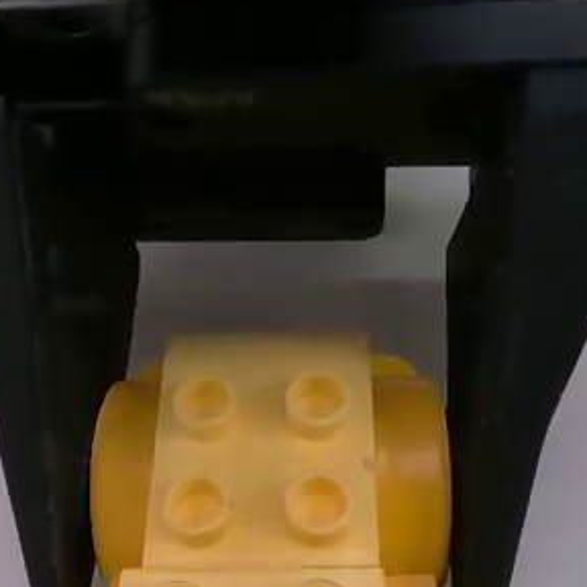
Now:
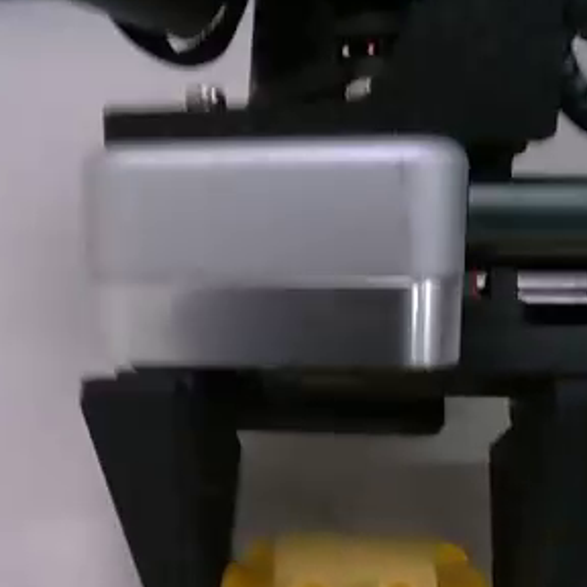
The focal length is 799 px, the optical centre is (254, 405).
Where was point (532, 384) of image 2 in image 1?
[496, 90]
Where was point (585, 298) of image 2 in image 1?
out of view
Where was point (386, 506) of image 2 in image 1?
[326, 327]
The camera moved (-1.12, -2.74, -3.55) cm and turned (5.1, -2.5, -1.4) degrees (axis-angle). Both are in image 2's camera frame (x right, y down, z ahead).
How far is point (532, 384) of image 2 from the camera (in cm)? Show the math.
In image 1: (496, 90)
Lens distortion: small
With the camera's turn undone = (496, 90) rotated by (-5.1, 2.5, 1.4) degrees = (533, 172)
Disparity in y = 172 - 384 = -212 px
Pixels from centre = 172 - 405 = -233 px
Depth = (focal length × move down - pixels from centre × move ahead) / disparity = (799 × (-2.74) - (-233) × (-3.55)) / (-212) = (-2189.26 - 827.15) / (-212) = -3016.41 / (-212) = 14.2 cm
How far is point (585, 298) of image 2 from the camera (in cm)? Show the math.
In image 1: out of view, so can't triangulate
Depth ≈ 14.2 cm
